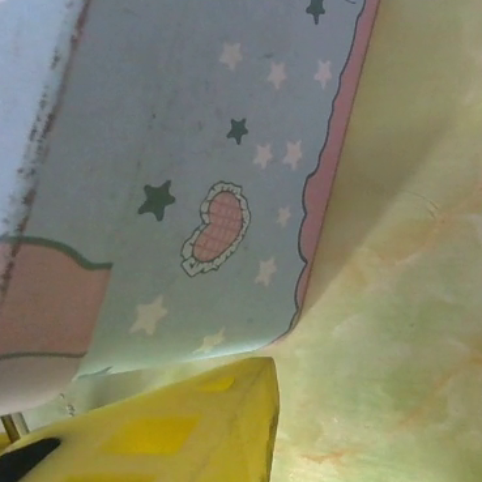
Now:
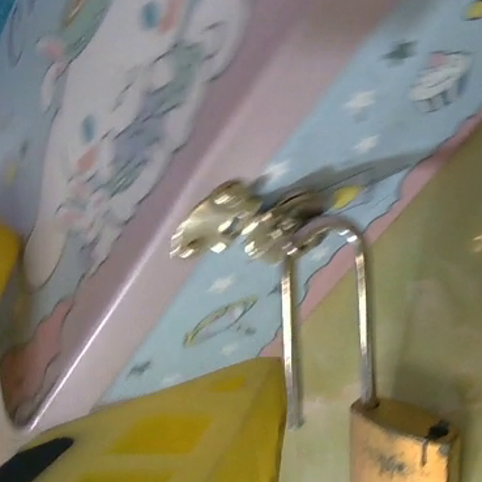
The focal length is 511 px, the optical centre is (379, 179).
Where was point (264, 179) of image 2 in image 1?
moved
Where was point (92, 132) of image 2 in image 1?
out of view
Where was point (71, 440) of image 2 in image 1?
on the gripper
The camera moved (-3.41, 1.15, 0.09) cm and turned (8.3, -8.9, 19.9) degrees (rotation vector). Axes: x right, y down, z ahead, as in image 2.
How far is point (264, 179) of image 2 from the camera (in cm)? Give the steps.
Same point in image 1: it moved, so can't triangulate
Depth by eye ≈ 10.9 cm
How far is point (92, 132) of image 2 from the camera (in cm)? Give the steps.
Same point in image 1: out of view, so can't triangulate
Depth by eye ≈ 12.5 cm
